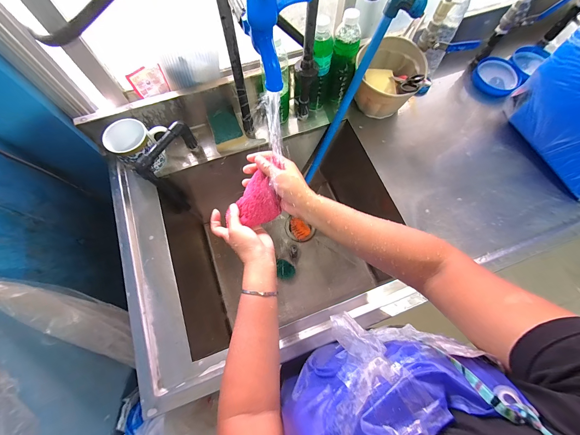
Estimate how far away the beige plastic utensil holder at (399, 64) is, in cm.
63.7
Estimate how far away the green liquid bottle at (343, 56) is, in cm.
58.4
